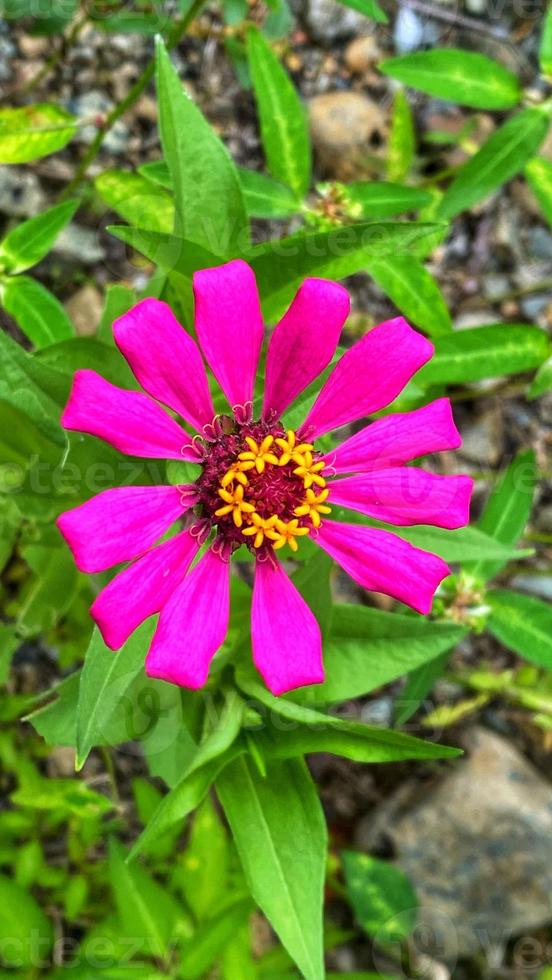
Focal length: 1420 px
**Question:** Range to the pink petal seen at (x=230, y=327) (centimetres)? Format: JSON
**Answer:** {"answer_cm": 19.0}

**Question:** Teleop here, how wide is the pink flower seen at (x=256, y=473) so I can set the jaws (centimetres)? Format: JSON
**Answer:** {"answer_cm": 5.9}

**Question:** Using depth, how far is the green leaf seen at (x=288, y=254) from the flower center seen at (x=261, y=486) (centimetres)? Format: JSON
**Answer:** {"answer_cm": 3.2}

